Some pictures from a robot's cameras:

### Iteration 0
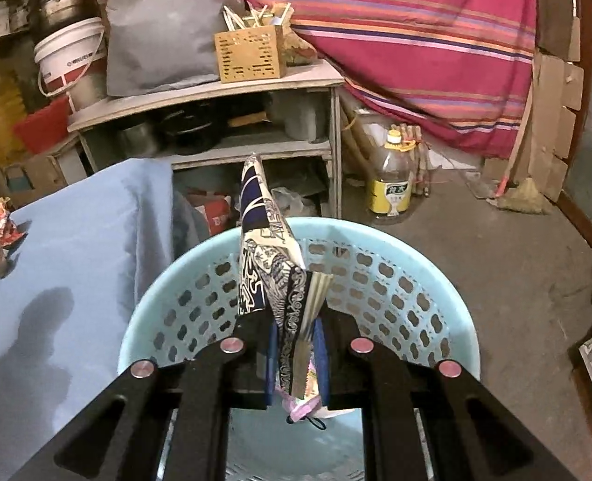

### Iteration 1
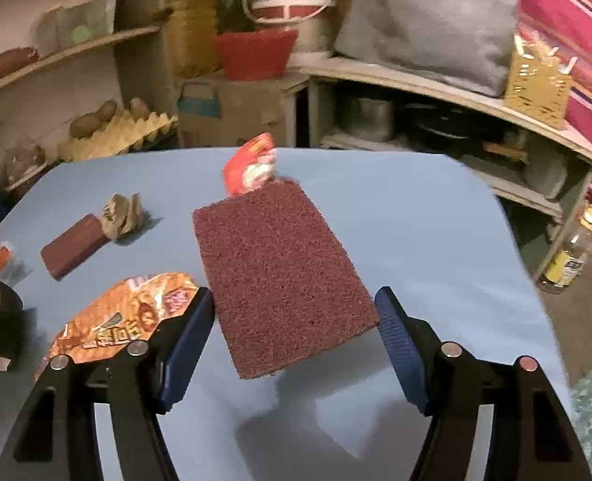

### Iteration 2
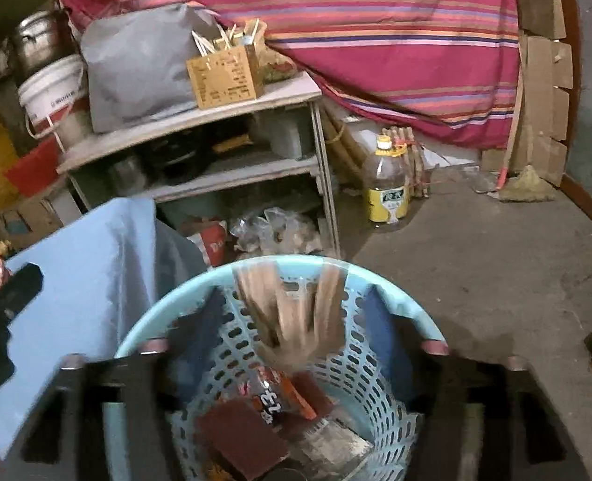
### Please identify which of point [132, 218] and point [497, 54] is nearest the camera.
Point [132, 218]

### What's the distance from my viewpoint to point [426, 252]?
89.7 centimetres

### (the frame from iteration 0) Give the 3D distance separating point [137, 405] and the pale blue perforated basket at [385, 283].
24.1 centimetres

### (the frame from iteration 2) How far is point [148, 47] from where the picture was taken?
53.0 centimetres

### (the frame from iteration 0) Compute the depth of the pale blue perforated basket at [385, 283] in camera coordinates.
26.0 centimetres

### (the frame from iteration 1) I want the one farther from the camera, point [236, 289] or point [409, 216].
Point [409, 216]

